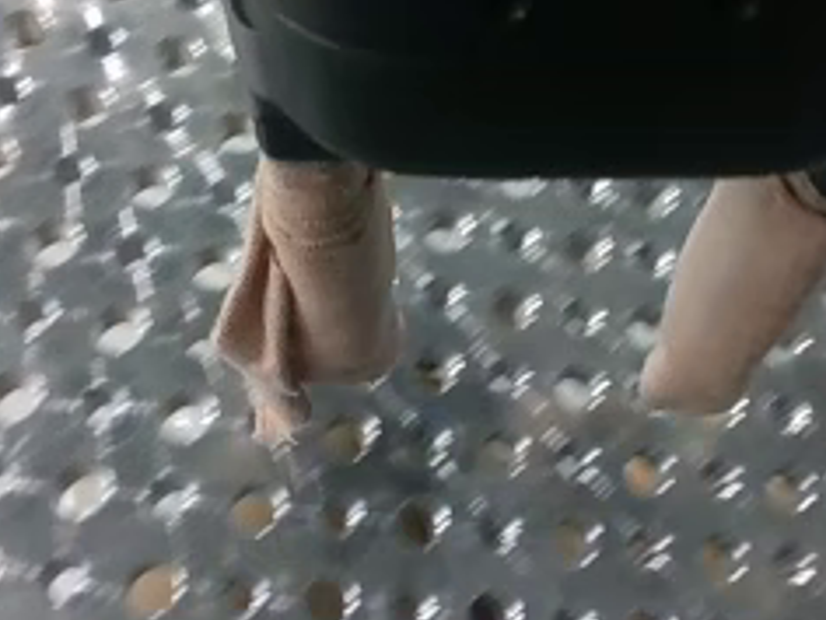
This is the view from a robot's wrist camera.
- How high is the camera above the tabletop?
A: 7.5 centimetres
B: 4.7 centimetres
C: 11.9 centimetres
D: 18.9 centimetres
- D: 18.9 centimetres
